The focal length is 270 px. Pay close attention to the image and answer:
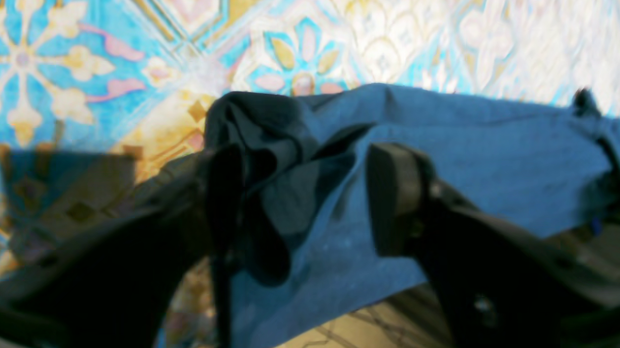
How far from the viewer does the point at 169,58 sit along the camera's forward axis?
124 mm

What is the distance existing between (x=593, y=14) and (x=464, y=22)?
287 millimetres

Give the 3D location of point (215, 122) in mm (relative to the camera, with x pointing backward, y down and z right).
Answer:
(-129, -24, -45)

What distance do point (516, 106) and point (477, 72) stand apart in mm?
49

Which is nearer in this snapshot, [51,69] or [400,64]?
[51,69]

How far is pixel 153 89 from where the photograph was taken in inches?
4.83

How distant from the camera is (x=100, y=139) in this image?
0.382ft

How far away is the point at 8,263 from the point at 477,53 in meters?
0.332

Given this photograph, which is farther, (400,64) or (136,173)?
(400,64)

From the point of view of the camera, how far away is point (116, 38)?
0.114 metres

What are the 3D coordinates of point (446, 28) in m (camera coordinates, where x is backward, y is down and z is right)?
(-0.209, -0.114, 0.107)

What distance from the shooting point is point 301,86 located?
156 millimetres

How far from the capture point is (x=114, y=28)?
0.372ft

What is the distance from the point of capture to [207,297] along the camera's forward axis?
14.1cm

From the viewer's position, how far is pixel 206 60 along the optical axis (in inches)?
5.16

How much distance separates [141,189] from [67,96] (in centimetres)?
4.7

